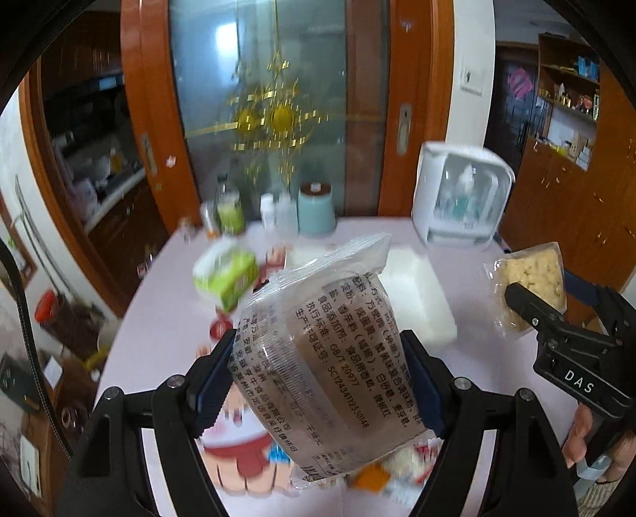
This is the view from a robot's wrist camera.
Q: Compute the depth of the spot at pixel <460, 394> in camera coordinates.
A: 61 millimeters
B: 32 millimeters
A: A: 61 millimeters
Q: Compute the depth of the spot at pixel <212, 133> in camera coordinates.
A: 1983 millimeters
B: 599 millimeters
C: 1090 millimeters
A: B: 599 millimeters
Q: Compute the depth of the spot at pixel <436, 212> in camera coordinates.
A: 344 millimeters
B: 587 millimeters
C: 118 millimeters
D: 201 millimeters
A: B: 587 millimeters
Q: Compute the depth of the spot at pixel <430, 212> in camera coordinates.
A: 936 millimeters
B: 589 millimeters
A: B: 589 millimeters
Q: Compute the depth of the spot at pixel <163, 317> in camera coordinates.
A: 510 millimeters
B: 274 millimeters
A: A: 510 millimeters
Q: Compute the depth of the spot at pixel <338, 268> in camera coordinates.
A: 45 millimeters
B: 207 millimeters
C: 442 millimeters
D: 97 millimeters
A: D: 97 millimeters
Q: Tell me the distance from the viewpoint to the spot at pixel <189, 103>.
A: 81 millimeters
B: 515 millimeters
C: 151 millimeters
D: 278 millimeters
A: B: 515 millimeters
